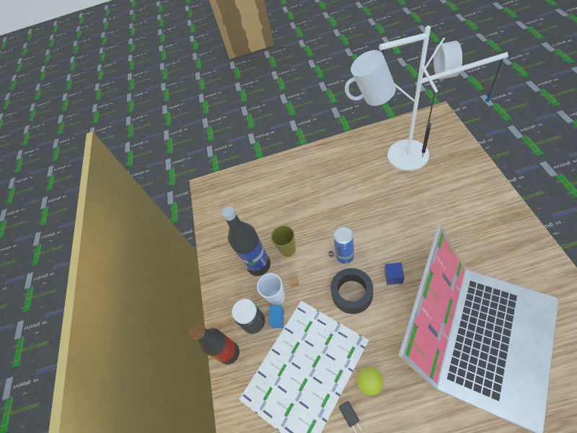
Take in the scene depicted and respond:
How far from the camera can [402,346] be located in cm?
72.5

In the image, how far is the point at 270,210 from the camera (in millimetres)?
1190

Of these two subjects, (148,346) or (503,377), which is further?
(148,346)

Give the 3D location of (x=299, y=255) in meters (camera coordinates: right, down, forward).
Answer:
(0.034, 0.118, 1.081)

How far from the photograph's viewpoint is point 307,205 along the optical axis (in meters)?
1.174

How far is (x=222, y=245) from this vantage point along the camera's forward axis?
45.20 inches

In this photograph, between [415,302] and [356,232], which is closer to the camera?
[415,302]

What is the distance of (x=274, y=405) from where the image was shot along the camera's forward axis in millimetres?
872

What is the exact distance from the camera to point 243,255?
95.3cm

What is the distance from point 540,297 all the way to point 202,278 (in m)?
0.925

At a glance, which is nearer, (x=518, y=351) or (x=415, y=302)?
(x=415, y=302)

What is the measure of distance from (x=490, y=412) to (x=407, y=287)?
1.074 ft

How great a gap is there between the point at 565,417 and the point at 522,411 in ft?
0.285

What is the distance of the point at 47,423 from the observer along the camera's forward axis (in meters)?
1.681

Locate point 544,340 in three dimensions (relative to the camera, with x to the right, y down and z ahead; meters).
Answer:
(0.606, 0.294, 0.834)

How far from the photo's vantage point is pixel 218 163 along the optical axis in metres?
2.401

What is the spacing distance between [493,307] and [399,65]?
2209 millimetres
